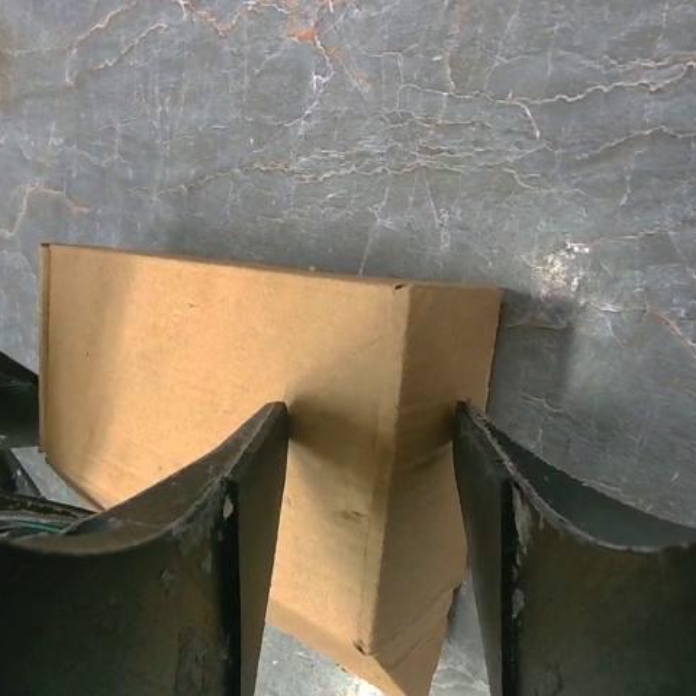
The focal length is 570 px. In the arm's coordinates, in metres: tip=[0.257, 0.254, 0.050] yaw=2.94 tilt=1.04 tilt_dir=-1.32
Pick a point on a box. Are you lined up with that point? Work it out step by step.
Box: at (166, 348)
Spot straight below the gripper: (368, 418)
Error right in the picture: about -0.074 m
Error up in the picture: about 0.019 m
Picture right, in the arm's axes = (cos(yaw), sin(yaw)) = (cos(2.94), sin(2.94)) = (-0.980, 0.200)
Picture up, in the arm's axes = (-sin(yaw), cos(yaw)) = (-0.200, -0.980)
Move = error right * picture right + error up * picture up = -0.074 * (-0.980, 0.200) + 0.019 * (-0.200, -0.980) = (0.069, -0.033) m
Goal = tip + move = (0.257, 0.254) + (0.069, -0.033) = (0.326, 0.221) m
Length of the move = sqrt(0.069^2 + (-0.033)^2) = 0.076 m
Lined up (within 0.02 m)? 0.076 >= 0.02, so no
